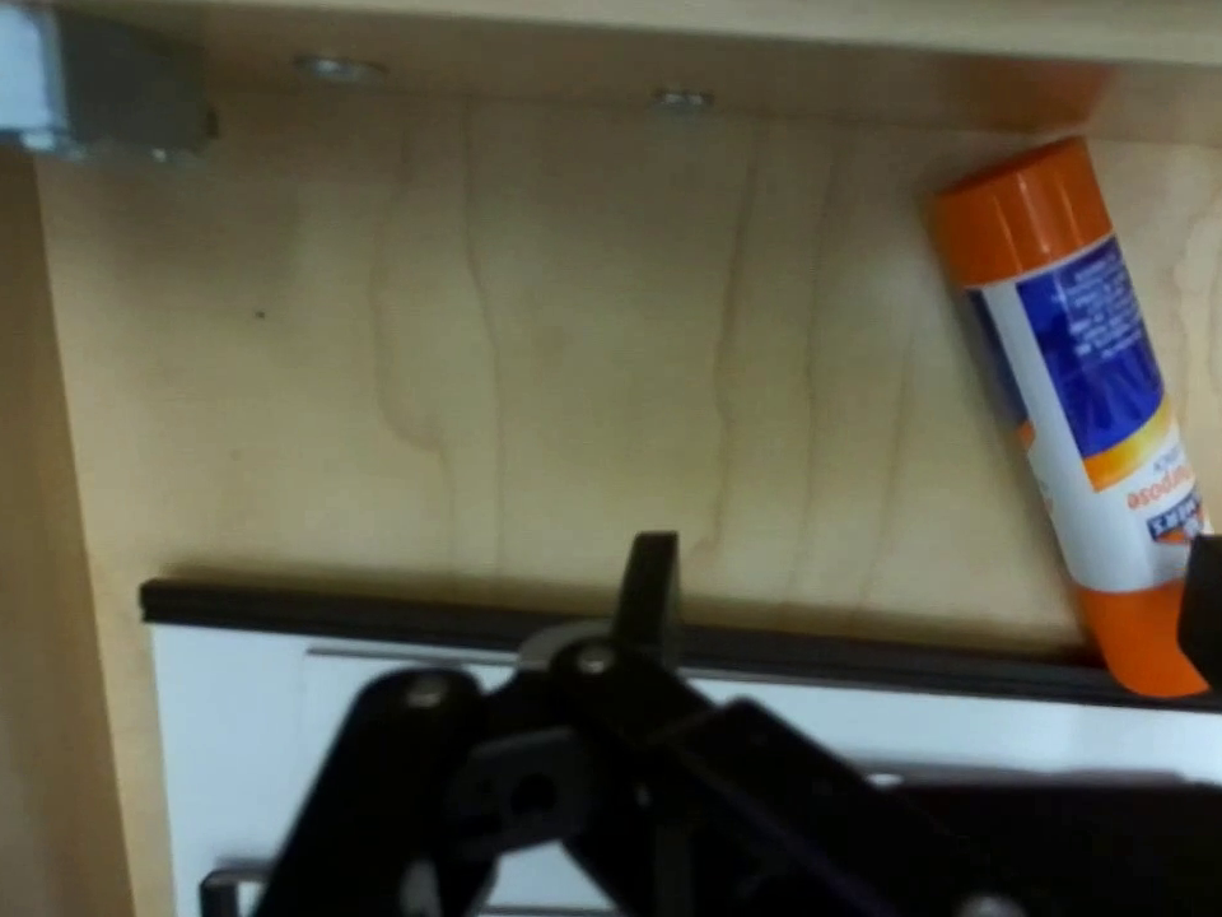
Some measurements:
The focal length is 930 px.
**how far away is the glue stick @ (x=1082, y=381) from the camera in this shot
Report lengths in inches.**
6.4

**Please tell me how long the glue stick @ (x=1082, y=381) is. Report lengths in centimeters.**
10.5

